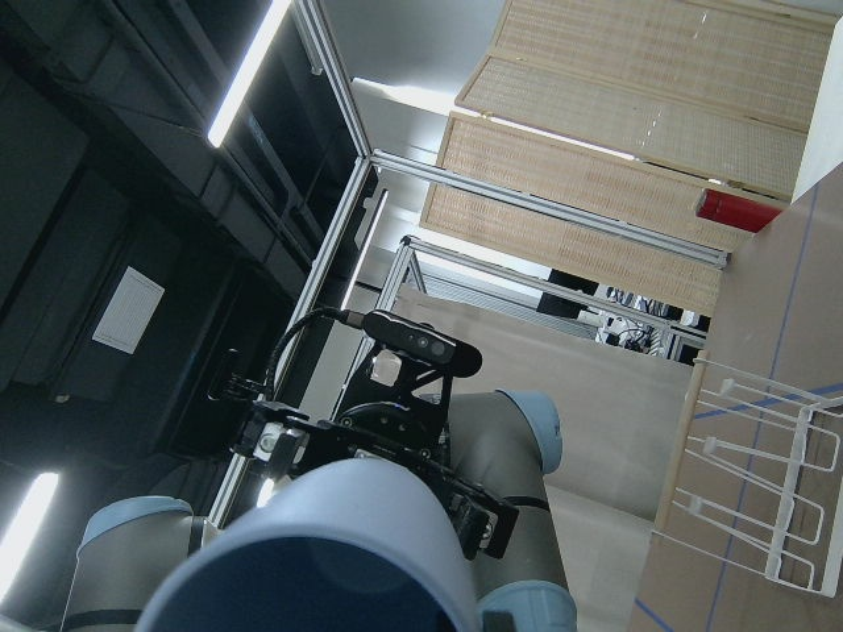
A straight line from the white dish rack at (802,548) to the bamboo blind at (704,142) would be 157.5cm long.
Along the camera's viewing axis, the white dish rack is 72.7cm out.
